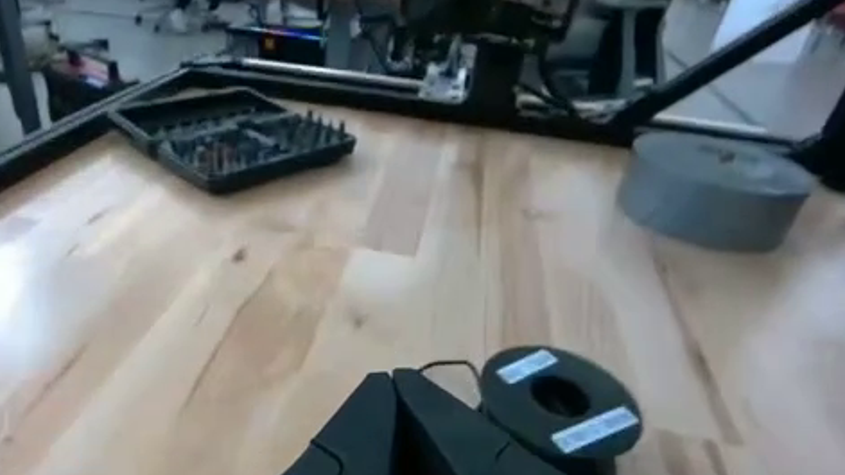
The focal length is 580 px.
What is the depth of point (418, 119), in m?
0.690
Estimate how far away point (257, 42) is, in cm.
240.1
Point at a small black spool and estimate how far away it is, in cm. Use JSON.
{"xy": [566, 409], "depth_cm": 25.8}
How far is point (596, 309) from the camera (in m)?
0.376
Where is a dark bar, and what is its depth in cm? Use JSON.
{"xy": [817, 4], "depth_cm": 55.8}
